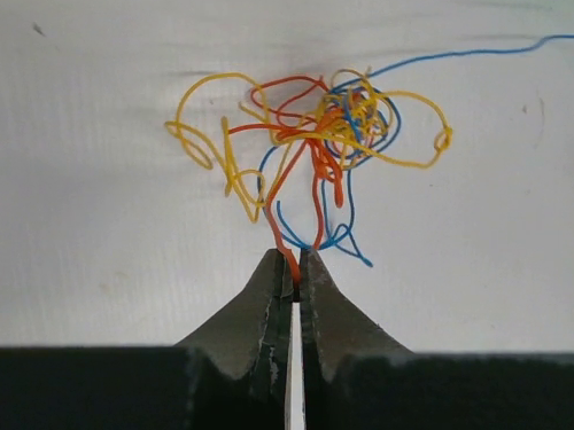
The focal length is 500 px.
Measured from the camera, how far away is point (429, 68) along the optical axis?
0.301 metres

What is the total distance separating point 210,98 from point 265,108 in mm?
31

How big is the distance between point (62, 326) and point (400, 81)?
23.4 cm

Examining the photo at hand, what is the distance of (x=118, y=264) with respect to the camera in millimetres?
268

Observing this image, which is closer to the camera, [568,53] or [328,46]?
[328,46]

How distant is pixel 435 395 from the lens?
0.103 feet

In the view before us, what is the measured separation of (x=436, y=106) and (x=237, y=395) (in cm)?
29.4

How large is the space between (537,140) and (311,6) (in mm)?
188

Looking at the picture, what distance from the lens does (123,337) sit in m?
0.277

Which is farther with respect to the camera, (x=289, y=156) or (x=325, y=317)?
(x=289, y=156)

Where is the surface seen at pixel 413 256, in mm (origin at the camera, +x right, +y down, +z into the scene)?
(84, 27, 328)

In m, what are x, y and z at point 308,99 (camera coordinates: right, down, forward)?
(0.012, -0.066, 0.281)

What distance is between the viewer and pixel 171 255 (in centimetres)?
27.6

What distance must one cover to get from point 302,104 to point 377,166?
0.062 metres

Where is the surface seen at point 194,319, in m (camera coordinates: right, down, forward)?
(-0.052, 0.059, 0.288)

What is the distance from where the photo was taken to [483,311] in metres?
0.360

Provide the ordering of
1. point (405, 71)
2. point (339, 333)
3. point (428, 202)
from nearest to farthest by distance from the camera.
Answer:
point (339, 333), point (405, 71), point (428, 202)

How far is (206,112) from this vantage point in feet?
0.866

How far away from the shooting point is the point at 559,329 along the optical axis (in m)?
0.391

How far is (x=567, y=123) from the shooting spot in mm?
347

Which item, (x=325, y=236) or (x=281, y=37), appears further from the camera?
(x=325, y=236)

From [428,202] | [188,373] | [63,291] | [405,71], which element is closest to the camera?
[188,373]

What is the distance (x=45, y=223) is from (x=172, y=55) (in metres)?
0.105
